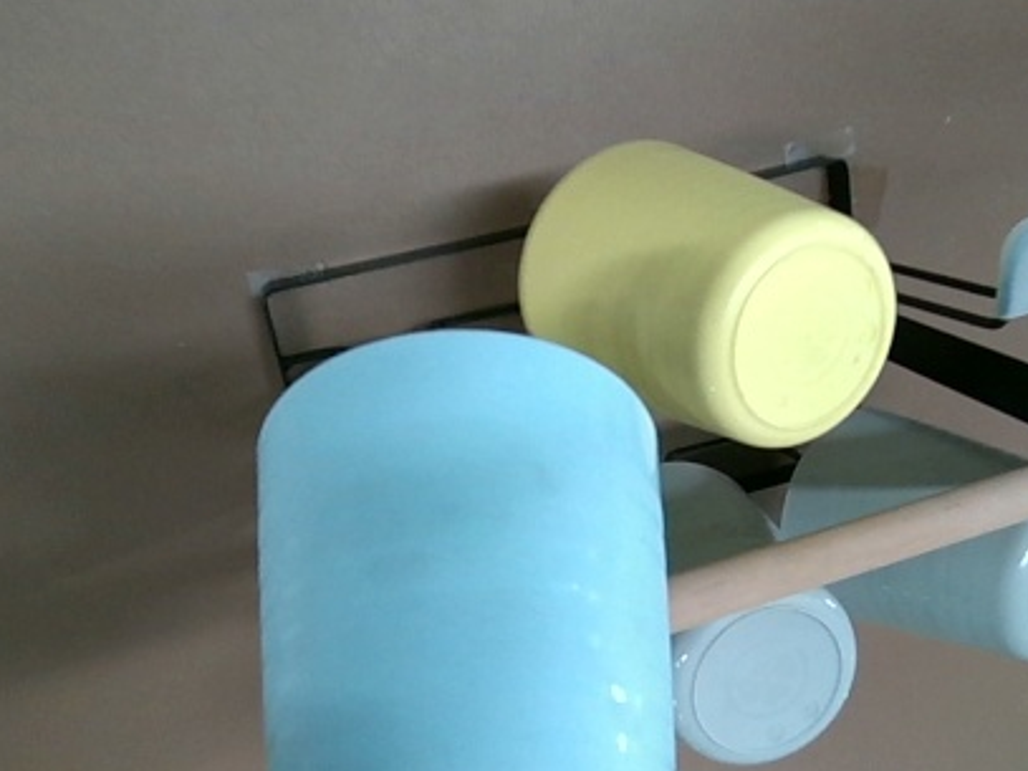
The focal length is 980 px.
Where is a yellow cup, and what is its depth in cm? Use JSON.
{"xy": [728, 294], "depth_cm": 22.5}
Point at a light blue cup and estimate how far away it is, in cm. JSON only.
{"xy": [466, 618], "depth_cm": 13.1}
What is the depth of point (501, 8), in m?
0.338
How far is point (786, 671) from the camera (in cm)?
26.7
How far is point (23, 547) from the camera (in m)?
0.359
